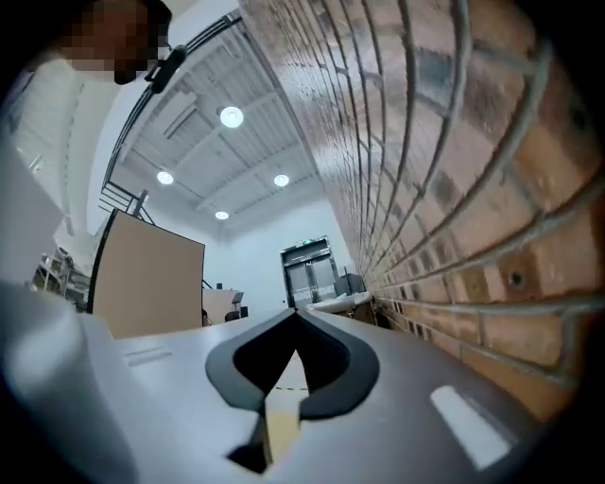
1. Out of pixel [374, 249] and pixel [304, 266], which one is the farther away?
pixel [304, 266]
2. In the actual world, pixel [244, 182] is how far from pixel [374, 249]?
19.2 ft
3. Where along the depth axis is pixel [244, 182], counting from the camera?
17.5 ft
